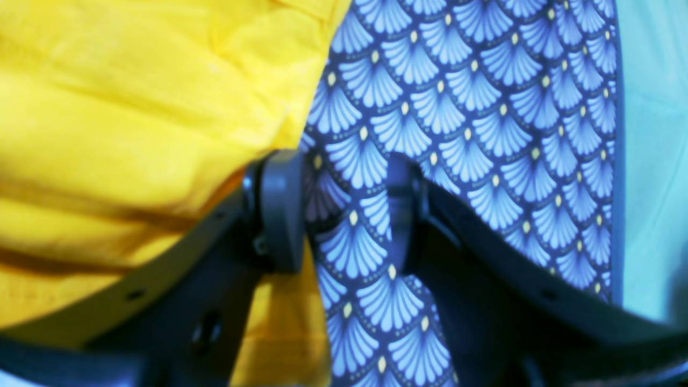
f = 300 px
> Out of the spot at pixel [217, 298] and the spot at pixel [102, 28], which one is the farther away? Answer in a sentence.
The spot at pixel [102, 28] is the farther one.
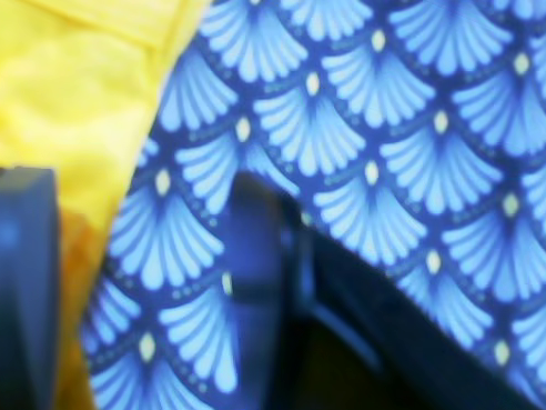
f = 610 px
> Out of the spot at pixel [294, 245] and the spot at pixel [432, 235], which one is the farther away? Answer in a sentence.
The spot at pixel [432, 235] is the farther one.
